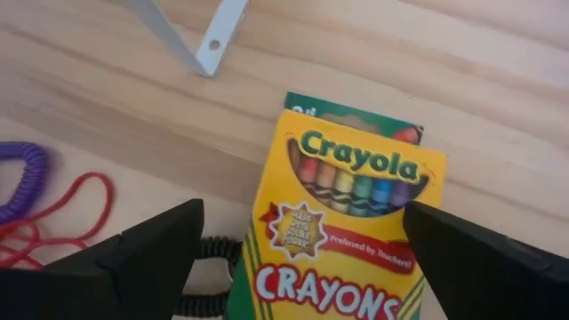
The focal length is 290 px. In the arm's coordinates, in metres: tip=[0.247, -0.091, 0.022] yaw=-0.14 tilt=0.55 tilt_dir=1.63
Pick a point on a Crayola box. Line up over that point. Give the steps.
Crayola box: pixel (338, 221)
Where the gripper would land: (310, 211)
Offset right in the image ≈ 0.012 m
Offset up in the image ≈ -0.004 m
Image right, in the arm's axes = (cos(yaw), sin(yaw)) = (cos(-0.14), sin(-0.14)) = (0.990, -0.140)
Image up, in the arm's axes = (-sin(yaw), cos(yaw)) = (0.140, 0.990)
Move = offset right × image right + offset up × image up = 0.012 × (0.990, -0.140) + (-0.004) × (0.140, 0.990) = (0.011, -0.006) m
Target = tip + move = (0.247, -0.091) + (0.011, -0.006) = (0.258, -0.097) m
Distance to move = √(0.011² + (-0.006)²) = 0.013 m
Lined up to begin with (within 0.02 m)? 0.013 < 0.02, so yes
